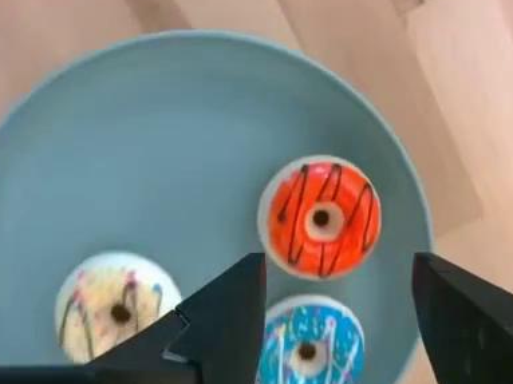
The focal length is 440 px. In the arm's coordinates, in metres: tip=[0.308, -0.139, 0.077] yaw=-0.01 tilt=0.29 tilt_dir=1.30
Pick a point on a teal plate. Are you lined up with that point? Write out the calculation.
Teal plate: pixel (40, 177)
Going straight down, the gripper lands at: (321, 238)
Offset right in the image ≈ -0.110 m
Offset up in the image ≈ 0.024 m
Image right, in the arm's axes = (cos(yaw), sin(yaw)) = (cos(-0.01), sin(-0.01)) = (1.000, -0.010)
Image up, in the arm's axes = (-sin(yaw), cos(yaw)) = (0.010, 1.000)
Move = offset right × image right + offset up × image up = -0.110 × (1.000, -0.010) + 0.024 × (0.010, 1.000) = (-0.110, 0.025) m
New position = tip + move = (0.308, -0.139) + (-0.110, 0.025) = (0.198, -0.114) m
Length of the move = √((-0.110)² + 0.025²) = 0.113 m
Lined up (within 0.02 m)? 0.113 ≥ 0.02, so no
